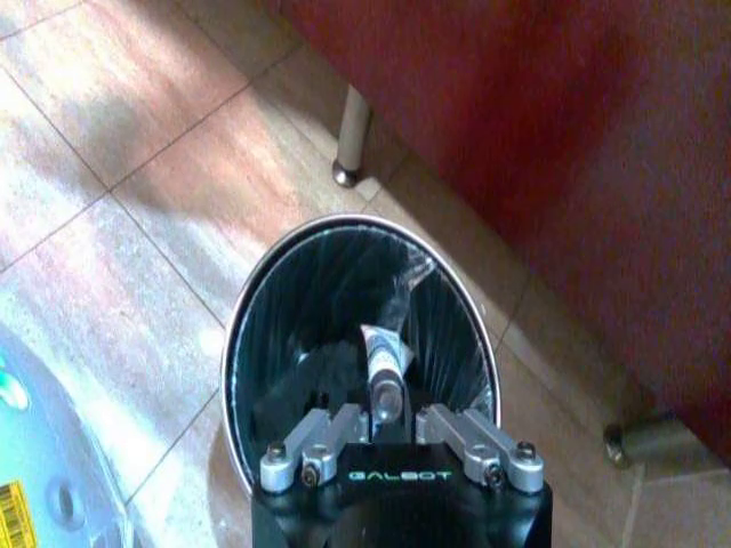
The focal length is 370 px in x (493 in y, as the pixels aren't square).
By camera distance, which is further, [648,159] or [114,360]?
[114,360]

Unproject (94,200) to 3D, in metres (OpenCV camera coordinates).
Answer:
(-0.451, -0.101, 0.610)

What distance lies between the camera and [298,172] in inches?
27.69

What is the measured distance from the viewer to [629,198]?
36.7cm

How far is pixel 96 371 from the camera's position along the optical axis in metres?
0.529

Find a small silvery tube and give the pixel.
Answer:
(385, 368)

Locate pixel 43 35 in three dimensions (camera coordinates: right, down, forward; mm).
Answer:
(-607, -346, 696)

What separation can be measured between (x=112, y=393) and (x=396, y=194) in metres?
0.529

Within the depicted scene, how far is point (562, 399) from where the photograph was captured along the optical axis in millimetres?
655

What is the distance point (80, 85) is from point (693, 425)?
3.391ft

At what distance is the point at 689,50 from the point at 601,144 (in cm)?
8.3

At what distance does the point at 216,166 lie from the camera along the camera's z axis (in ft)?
2.210

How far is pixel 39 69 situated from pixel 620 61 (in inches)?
35.33

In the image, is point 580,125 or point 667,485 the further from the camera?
point 667,485

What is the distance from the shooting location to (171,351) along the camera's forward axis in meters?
0.558

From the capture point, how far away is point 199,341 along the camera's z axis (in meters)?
0.569

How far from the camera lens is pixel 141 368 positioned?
0.542 metres

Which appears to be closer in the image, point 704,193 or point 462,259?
point 704,193

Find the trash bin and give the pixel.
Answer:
(246, 331)
